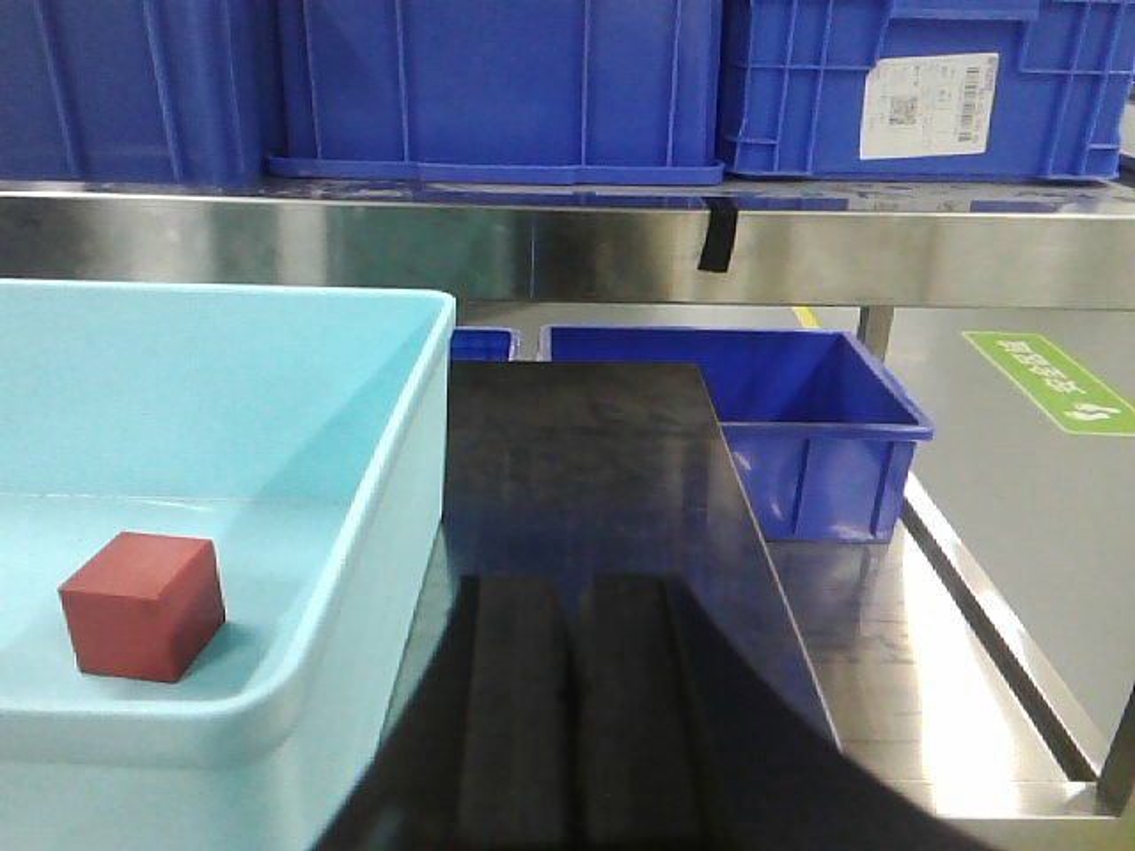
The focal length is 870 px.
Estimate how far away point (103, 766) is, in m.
0.164
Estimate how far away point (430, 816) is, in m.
0.071
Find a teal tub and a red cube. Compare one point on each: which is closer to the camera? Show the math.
Teal tub: pixel (383, 516), depth ~ 23.1 cm
Red cube: pixel (142, 607), depth ~ 27.7 cm
Comparison: 23.1 < 27.7
Answer: teal tub
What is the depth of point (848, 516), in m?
1.213
